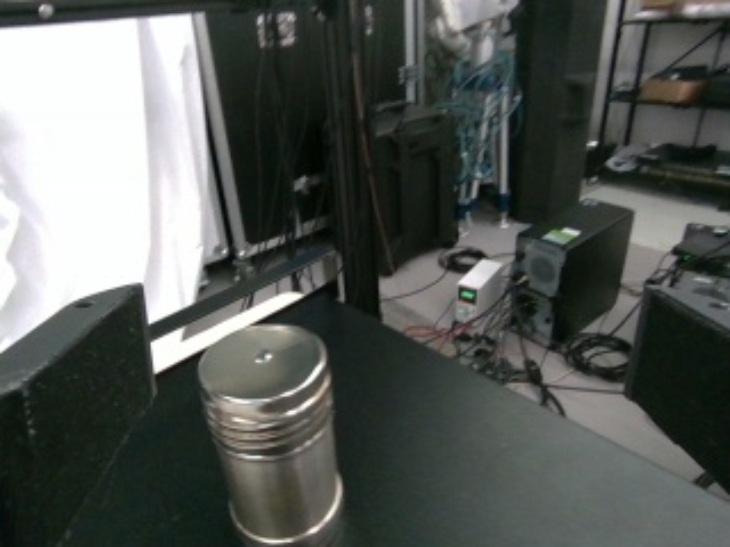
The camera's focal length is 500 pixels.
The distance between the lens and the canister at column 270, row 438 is 5.7 inches.
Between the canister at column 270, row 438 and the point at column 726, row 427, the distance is 4.3 inches.
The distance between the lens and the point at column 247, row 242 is 77.5 inches.
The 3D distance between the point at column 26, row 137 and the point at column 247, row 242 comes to 32.6 inches.
